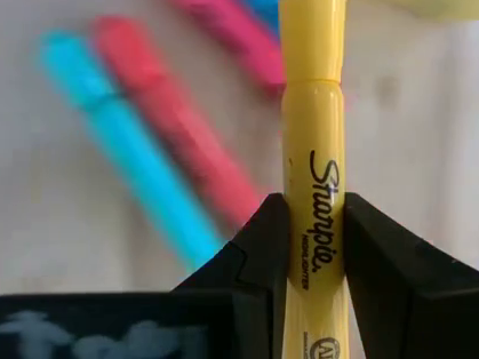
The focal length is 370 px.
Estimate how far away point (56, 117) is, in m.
0.146
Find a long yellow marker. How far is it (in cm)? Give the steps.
Position in the image: (313, 5)
Edge pixels: (284, 167), (343, 167)
Size in the image = 343 - 284 = 59 px
Real size: about 1.5 cm
Distance from the camera = focal length * real size / size in the image = 370 * 1.5 / 59 = 9.4 cm
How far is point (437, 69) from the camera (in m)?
0.205
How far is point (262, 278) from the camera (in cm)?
6.1
